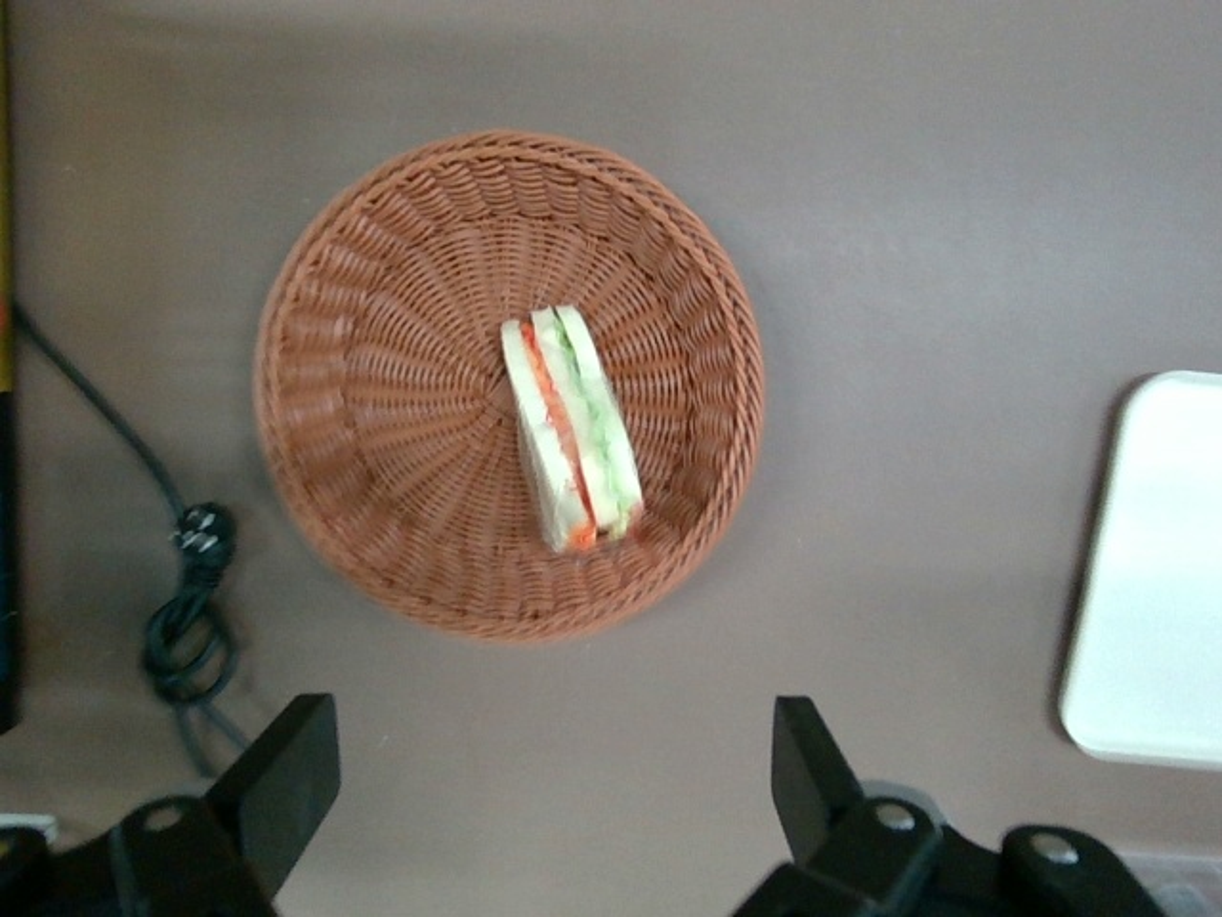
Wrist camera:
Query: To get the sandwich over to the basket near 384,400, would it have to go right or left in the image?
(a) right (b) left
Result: b
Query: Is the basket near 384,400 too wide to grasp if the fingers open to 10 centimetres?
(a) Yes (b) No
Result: a
